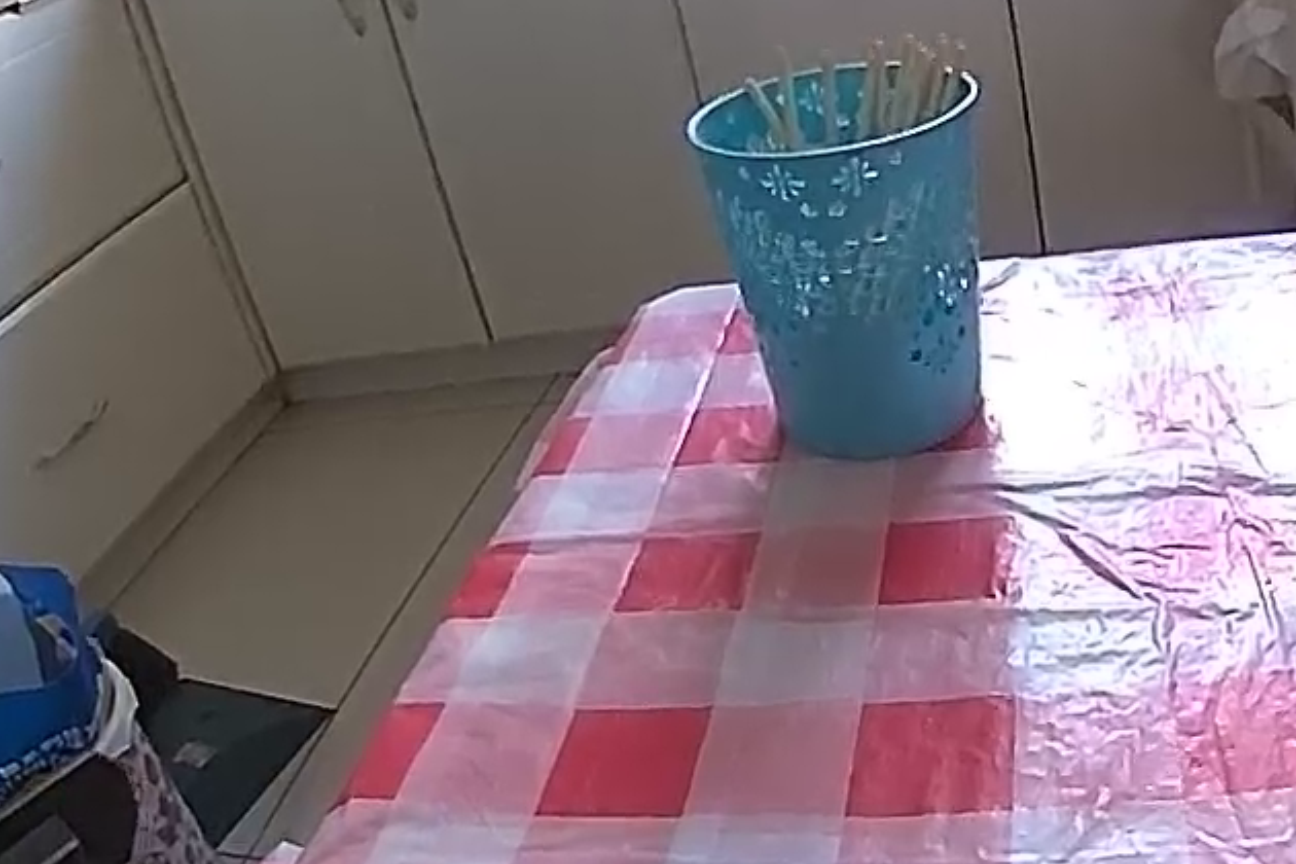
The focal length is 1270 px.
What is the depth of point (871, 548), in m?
0.533
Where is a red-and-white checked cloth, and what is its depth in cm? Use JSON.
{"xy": [807, 838], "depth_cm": 40.3}
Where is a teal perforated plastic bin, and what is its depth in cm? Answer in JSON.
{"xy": [852, 243], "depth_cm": 52.0}
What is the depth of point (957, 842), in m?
0.390
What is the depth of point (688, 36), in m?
1.366
